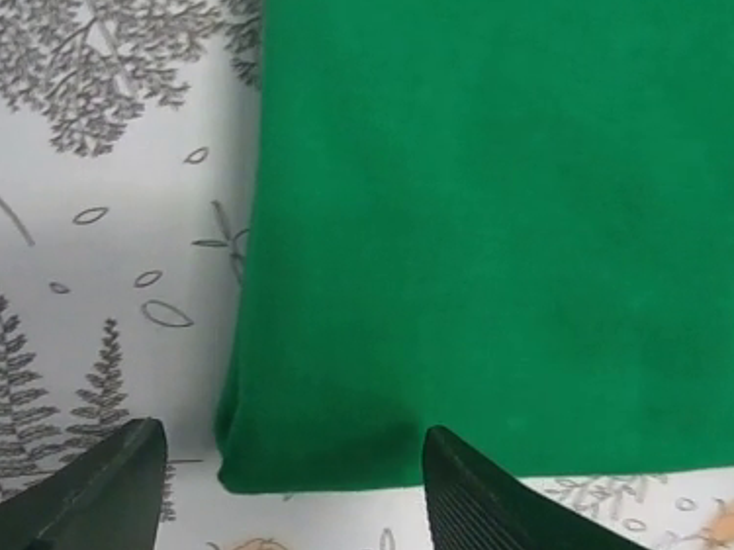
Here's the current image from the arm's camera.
teleop check: sideways distance from claw to the green cloth located at (594, 214) in cm? No need to be exact.
right 6
Please report the distance between the lens and the green cloth located at (594, 214). Give it in cm. No need to be exact.
14
